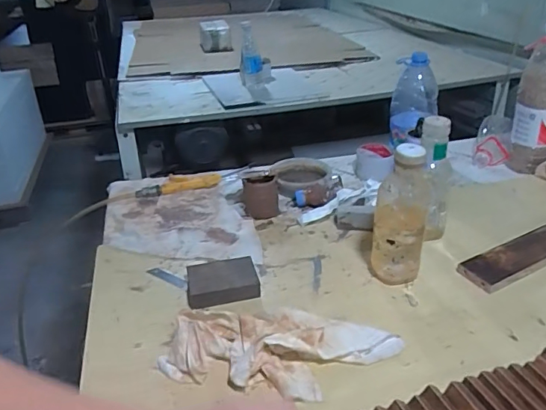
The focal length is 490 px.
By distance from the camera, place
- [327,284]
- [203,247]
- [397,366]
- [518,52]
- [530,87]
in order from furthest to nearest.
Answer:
[518,52]
[530,87]
[203,247]
[327,284]
[397,366]

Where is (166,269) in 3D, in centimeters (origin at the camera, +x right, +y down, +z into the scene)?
(-16.7, 10.0, 76.5)

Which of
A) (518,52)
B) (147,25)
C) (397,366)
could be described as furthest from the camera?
(147,25)

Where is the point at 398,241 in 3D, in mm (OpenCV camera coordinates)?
(172, 49, 670)

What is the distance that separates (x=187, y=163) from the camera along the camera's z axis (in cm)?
160.3

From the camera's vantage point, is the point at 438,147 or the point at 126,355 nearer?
the point at 126,355

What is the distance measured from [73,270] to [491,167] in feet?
6.396

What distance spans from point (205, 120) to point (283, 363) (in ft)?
3.170

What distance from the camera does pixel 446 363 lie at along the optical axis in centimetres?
59.6

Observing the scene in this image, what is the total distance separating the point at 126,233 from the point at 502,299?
0.617m

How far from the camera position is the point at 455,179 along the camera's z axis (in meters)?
1.023

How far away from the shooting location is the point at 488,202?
0.877 metres

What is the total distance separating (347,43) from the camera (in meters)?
2.201

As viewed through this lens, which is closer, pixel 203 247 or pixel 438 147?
pixel 438 147

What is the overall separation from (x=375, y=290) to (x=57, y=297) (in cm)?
195.3

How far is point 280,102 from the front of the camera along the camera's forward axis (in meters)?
1.485

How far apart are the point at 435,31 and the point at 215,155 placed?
1036 mm

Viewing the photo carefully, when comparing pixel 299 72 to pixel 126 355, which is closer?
pixel 126 355

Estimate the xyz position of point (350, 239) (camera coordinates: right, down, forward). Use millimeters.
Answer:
(130, 56, 815)

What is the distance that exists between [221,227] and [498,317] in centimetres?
45.5

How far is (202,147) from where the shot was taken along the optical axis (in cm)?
154.0

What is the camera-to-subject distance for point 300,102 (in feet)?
5.036

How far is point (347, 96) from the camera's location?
155.4cm
